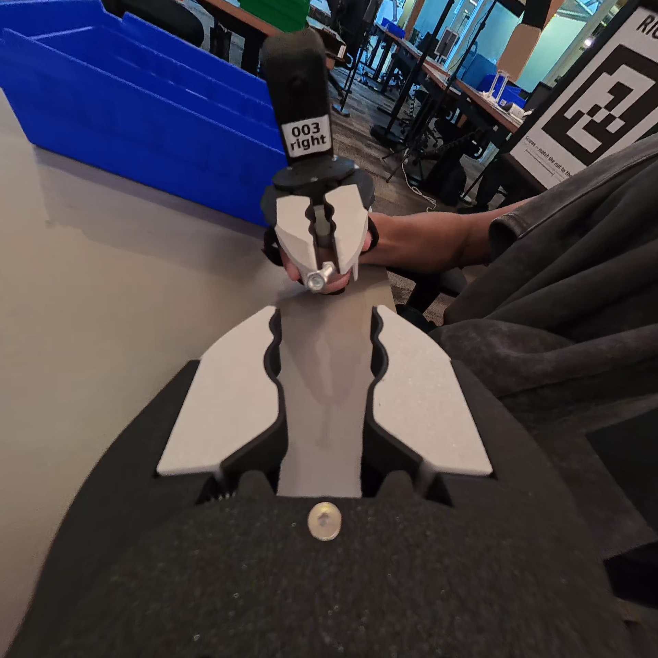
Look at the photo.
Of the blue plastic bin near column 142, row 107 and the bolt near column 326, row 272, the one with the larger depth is the blue plastic bin.
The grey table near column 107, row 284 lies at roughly 24cm from the camera.
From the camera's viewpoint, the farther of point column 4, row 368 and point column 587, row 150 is point column 587, row 150.
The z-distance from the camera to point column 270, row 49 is 18cm.
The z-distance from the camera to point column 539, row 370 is 25cm.
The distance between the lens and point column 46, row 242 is 24cm.
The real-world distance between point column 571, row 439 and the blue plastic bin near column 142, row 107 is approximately 49cm.
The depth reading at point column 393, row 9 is 446cm.
